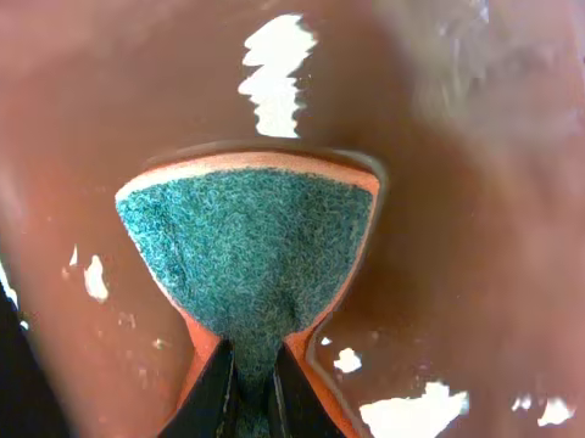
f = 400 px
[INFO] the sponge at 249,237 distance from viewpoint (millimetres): 80
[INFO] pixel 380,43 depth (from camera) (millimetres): 93
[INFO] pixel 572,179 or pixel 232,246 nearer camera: pixel 232,246
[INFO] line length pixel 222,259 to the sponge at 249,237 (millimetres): 7
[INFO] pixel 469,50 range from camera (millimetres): 97
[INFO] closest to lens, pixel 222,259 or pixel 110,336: pixel 222,259
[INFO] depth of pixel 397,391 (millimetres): 105
